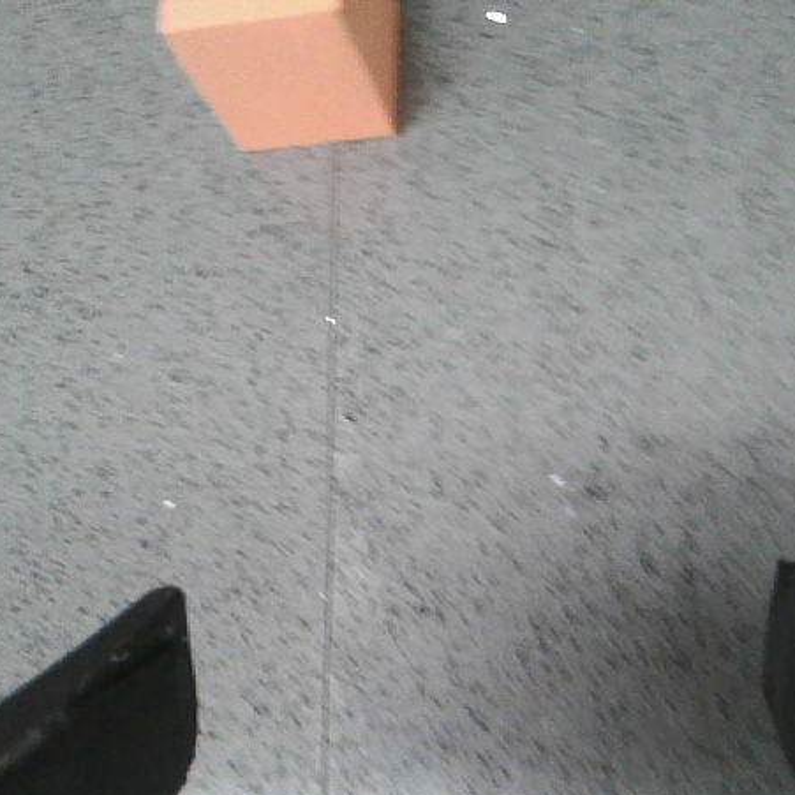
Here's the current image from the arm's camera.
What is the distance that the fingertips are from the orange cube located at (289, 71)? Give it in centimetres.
About 22.9 cm.
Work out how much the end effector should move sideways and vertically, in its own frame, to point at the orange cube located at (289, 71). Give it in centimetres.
Left by 6.2 cm / up by 7.2 cm.
